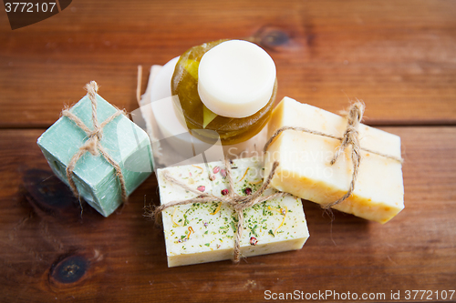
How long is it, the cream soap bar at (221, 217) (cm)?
8.0 cm

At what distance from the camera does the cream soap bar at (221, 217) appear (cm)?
27.3 cm

